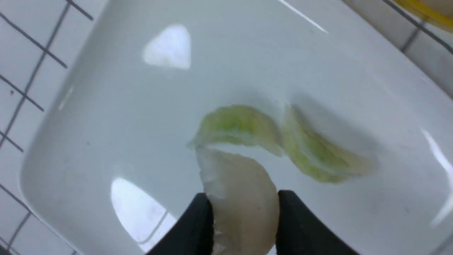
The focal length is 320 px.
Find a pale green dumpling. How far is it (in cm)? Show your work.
Pixel: (236, 125)
Edges: (200, 123), (279, 133)
Size in pixels = sqrt((279 - 200)^2 + (133 - 123)^2) = 80 px
Actual size ≈ 5.3 cm
Depth = focal length * actual size / size in pixels = 320 * 5.3 / 80 = 21.2 cm
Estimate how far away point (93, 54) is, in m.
0.213
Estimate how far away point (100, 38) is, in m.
0.208
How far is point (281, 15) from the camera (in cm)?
18.9
